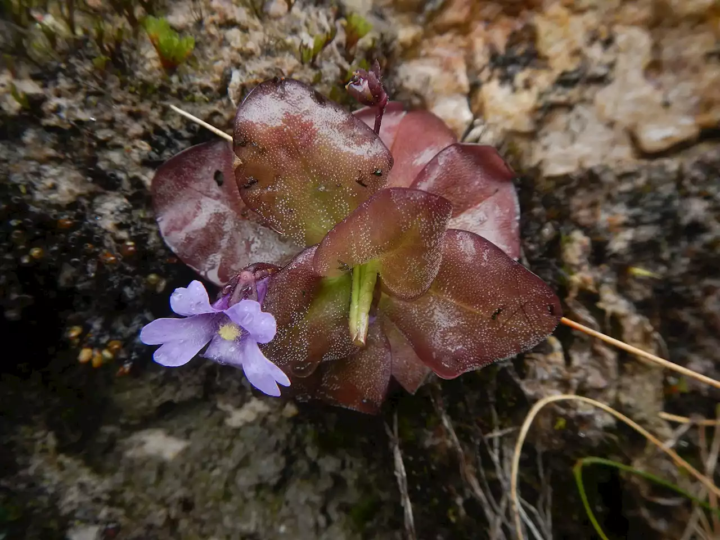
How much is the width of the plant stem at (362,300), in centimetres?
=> 0.4 centimetres
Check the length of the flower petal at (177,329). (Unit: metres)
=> 0.011 metres
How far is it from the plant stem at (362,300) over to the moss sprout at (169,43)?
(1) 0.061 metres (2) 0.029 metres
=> 1
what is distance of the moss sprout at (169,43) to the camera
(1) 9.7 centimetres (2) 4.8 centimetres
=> 1
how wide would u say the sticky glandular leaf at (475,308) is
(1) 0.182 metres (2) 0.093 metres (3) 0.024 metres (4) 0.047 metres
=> 3
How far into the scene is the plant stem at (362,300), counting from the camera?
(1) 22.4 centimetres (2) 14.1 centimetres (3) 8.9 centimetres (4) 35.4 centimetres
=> 3
